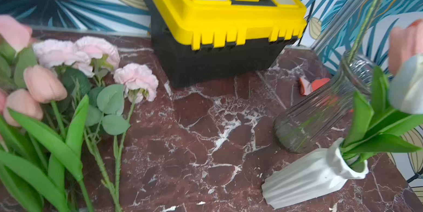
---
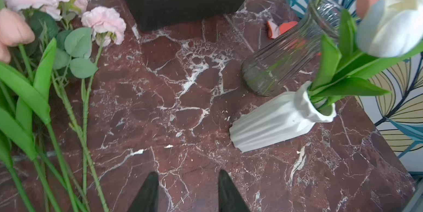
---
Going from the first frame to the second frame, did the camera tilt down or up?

down

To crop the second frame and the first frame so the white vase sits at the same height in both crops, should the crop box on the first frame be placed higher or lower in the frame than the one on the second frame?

lower

